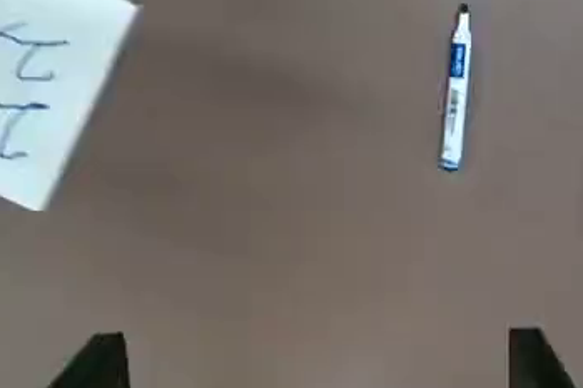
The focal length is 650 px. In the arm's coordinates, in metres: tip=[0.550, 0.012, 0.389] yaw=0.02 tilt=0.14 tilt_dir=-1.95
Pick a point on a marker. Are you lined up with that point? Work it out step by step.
Marker: pixel (455, 109)
Going straight down, the gripper lands at: (375, 59)
Gap right in the image ≈ 0.064 m
Gap up in the image ≈ -0.039 m
Image right, in the arm's axes = (cos(yaw), sin(yaw)) = (cos(0.02), sin(0.02)) = (1.000, 0.020)
Image up, in the arm's axes = (-sin(yaw), cos(yaw)) = (-0.020, 1.000)
Move = gap right × image right + gap up × image up = 0.064 × (1.000, 0.020) + (-0.039) × (-0.020, 1.000) = (0.065, -0.038) m
Goal = tip + move = (0.550, 0.012) + (0.065, -0.038) = (0.615, -0.026) m
Distance to move = √(0.065² + (-0.038)²) = 0.075 m
Lined up (within 0.02 m)? 0.075 ≥ 0.02, so no
